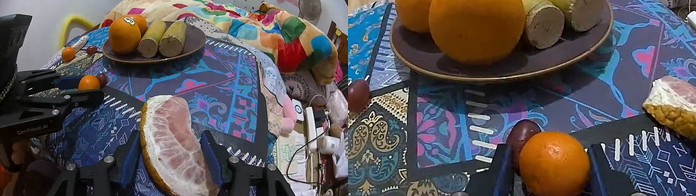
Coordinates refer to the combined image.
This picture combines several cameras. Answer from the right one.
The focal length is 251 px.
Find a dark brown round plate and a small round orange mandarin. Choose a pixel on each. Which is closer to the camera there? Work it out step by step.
Dark brown round plate: at (582, 54), depth ≈ 16.0 cm
Small round orange mandarin: at (554, 166), depth ≈ 9.9 cm
Depths: 9.9 < 16.0
Closer: small round orange mandarin
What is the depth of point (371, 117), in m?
0.141
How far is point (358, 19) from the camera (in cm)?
21.8
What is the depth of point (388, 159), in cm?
12.2
